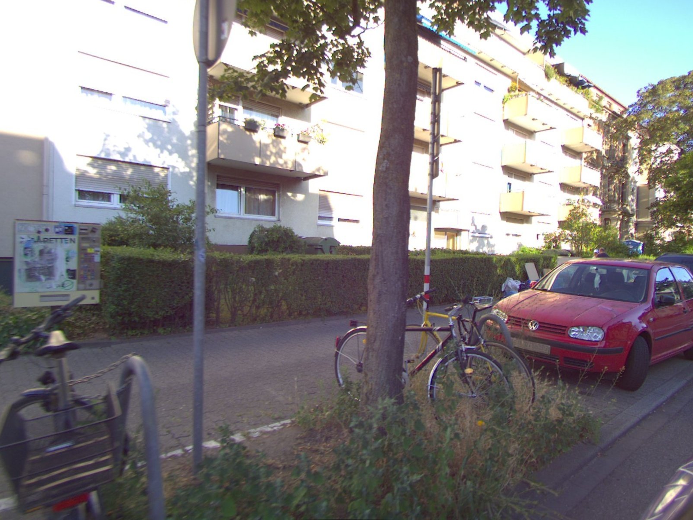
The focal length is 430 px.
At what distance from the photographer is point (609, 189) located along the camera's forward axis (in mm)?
37022

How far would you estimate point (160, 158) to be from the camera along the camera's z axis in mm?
13075

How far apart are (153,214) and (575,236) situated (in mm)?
18401

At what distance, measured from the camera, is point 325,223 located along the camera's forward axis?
17293 mm

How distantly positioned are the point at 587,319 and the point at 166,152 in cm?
1235

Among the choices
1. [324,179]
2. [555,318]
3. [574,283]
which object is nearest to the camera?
[555,318]

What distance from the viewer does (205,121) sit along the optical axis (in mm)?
2554

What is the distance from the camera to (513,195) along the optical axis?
25337 mm

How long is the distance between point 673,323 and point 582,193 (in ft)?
107

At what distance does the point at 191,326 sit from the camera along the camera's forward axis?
6513 millimetres

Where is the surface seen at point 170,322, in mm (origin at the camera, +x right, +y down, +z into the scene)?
(-2639, 896, 6431)

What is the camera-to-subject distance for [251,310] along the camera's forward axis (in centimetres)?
775

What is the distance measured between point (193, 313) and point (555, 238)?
24140 mm

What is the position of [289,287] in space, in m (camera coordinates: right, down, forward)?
(-0.99, 0.46, 7.41)

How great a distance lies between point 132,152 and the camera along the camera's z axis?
12.5 metres

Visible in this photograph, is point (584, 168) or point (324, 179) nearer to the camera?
point (324, 179)

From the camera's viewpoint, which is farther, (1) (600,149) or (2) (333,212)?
(1) (600,149)

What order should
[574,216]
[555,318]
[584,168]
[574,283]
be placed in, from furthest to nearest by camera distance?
[584,168], [574,216], [574,283], [555,318]

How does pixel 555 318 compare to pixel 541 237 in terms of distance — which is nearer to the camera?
pixel 555 318

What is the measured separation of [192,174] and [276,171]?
9.77ft

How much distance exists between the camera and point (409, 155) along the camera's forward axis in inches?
124

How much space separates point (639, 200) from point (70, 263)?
165ft

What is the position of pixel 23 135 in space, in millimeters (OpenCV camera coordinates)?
(-8189, -3031, 10877)
